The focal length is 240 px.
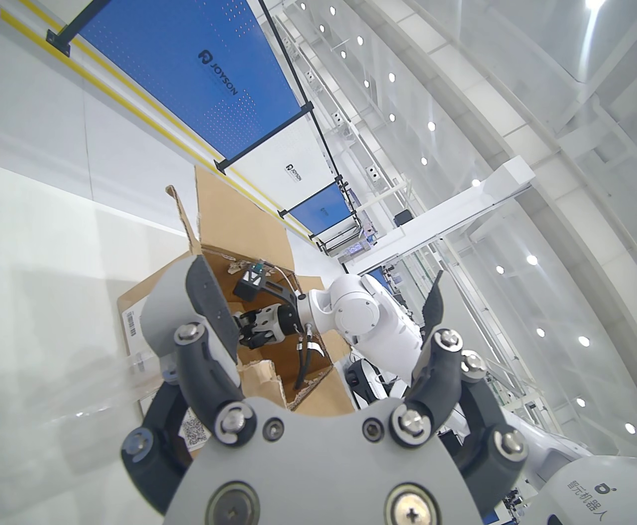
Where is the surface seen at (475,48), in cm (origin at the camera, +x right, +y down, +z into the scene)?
(332.3, -475.5, 483.6)

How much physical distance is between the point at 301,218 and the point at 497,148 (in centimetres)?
473.5

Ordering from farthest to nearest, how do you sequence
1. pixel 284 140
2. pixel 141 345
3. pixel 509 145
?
pixel 509 145 → pixel 284 140 → pixel 141 345

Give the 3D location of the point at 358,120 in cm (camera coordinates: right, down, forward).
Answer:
(107.8, -450.1, 736.8)

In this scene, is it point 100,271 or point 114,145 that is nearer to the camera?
point 100,271

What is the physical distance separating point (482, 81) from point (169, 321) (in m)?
7.31

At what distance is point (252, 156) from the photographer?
2569 mm

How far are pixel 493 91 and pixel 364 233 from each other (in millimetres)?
4214

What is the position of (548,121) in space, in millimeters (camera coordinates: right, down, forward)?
(4526, -2882, 4402)

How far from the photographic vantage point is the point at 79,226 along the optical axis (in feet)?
1.06

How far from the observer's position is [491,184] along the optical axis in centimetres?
503.1

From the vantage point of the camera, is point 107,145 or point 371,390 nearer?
point 107,145

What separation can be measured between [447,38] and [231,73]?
6.26m

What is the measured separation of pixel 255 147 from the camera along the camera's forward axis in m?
2.47

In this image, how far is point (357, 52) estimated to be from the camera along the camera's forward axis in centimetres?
677.8

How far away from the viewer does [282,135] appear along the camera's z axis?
2.48 metres

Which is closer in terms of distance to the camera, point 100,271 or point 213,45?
point 100,271

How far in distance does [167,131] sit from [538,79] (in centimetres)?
641.3

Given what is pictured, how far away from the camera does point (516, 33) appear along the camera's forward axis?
3998 mm

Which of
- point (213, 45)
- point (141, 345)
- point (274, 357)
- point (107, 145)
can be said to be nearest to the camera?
point (141, 345)

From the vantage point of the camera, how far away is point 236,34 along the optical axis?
153.5 centimetres

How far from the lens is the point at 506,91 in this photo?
15.605 ft

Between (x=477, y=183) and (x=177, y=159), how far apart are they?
251.84 inches
